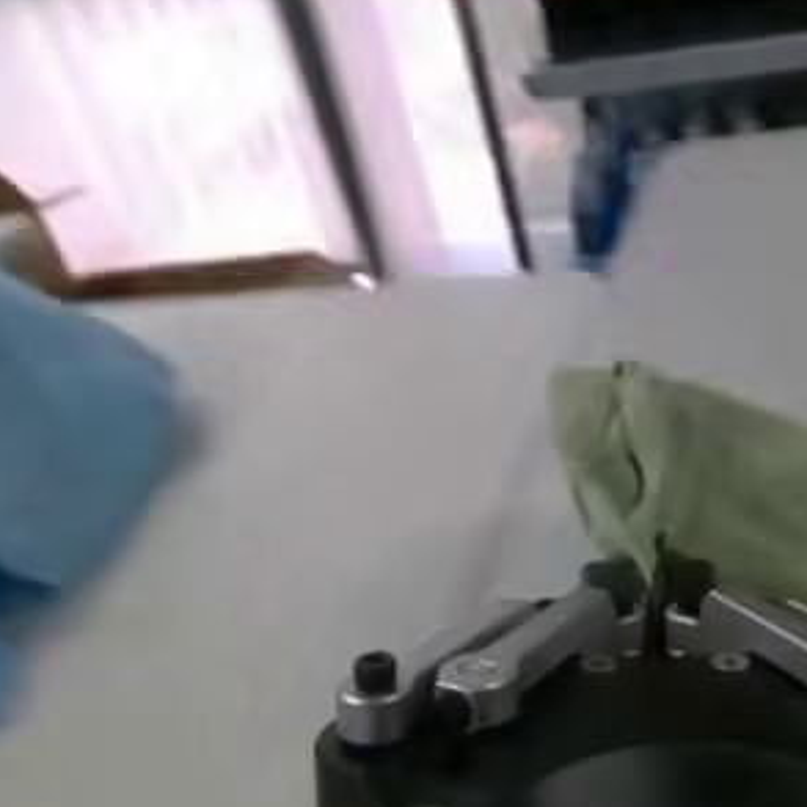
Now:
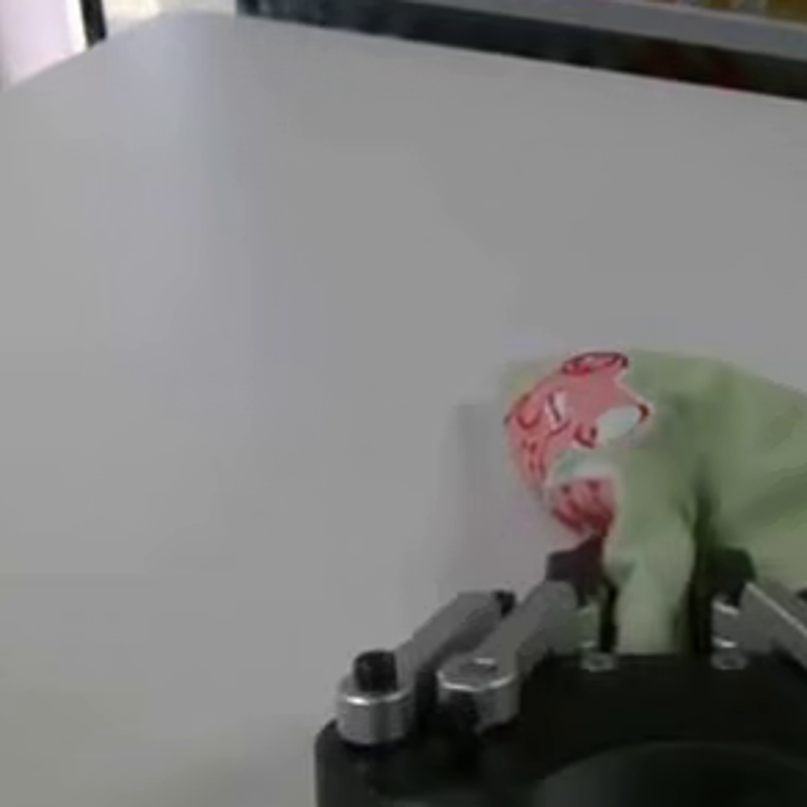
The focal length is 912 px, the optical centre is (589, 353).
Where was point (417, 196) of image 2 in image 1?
out of view
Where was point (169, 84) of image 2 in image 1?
[726, 220]
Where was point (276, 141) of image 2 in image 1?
out of view
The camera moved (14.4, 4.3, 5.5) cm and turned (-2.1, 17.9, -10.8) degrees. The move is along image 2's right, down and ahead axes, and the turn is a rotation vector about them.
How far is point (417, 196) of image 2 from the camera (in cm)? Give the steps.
In image 1: out of view, so can't triangulate
Estimated depth ≈ 39.2 cm
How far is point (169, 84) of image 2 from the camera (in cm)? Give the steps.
In image 1: (726, 220)
Lens distortion: small
Corrected for the turn = (726, 220) rotated by (2.1, -17.9, 10.8) degrees = (466, 187)
Shift in x = 466 − 169 = 297 px
Pixels from centre = 466 − 589 = -123 px
Depth = (focal length × move right − pixels from centre × move ahead) / shift = (912 × 14.4 − (-123) × 5.5) / 297 = (13132.8 − (-676.5)) / 297 = 13809.3 / 297 = 46.5 cm
